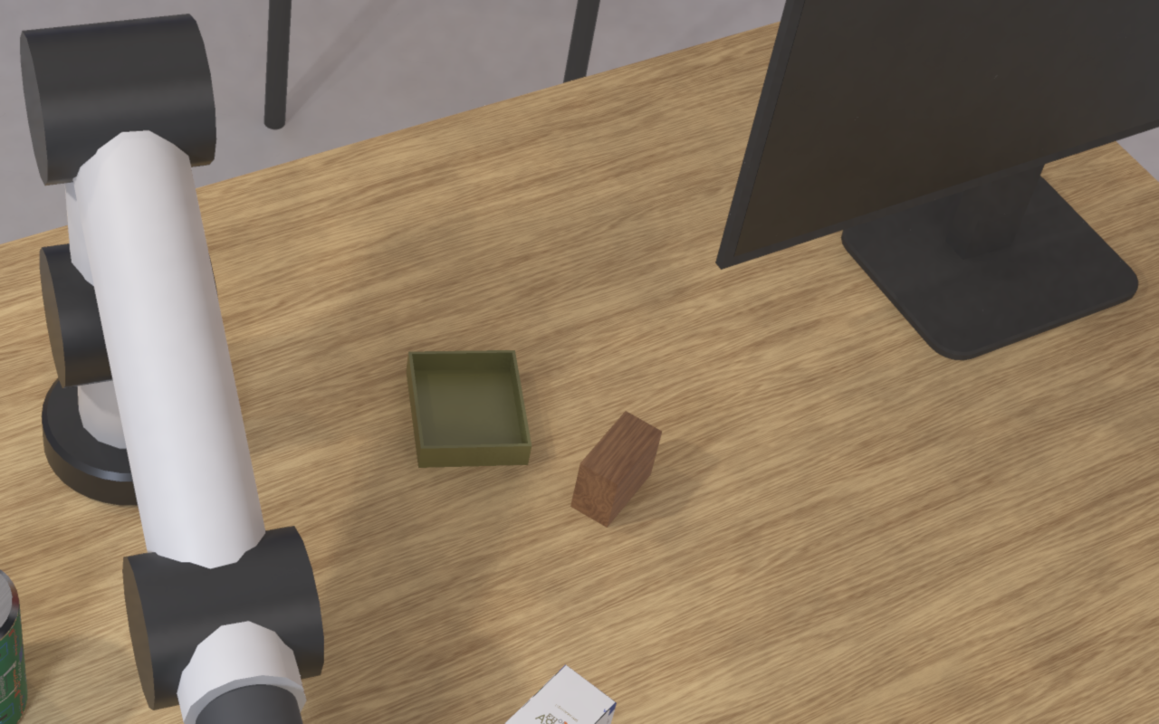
[request] In terms of distance to the camera, which is greater: the tray at x=467, y=408 or the spot at x=137, y=472?
[reply] It's the tray at x=467, y=408.
[request] In terms of distance to the camera, which is greater: the block at x=616, y=469 or the spot at x=847, y=289?
[reply] It's the spot at x=847, y=289.
[request] In terms of distance to the camera, which is greater: the spot at x=111, y=138 or the monitor at x=941, y=130?
[reply] It's the monitor at x=941, y=130.
